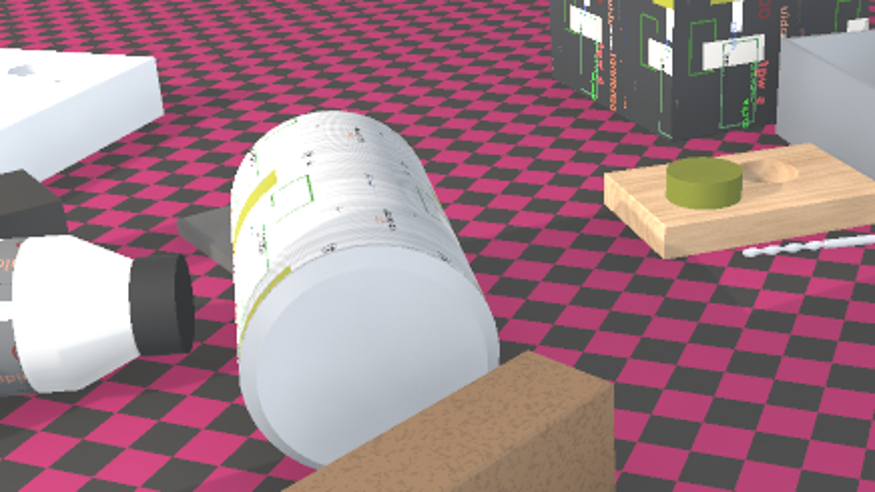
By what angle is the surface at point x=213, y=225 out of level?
0°.
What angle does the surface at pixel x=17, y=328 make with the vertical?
17°.
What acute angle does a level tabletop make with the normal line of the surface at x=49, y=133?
0°.
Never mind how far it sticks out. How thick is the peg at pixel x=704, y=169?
2.9 cm.
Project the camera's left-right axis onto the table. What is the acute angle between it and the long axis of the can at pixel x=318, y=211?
80°.
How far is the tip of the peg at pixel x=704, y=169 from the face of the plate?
1.0 cm.
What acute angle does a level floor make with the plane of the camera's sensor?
67°.
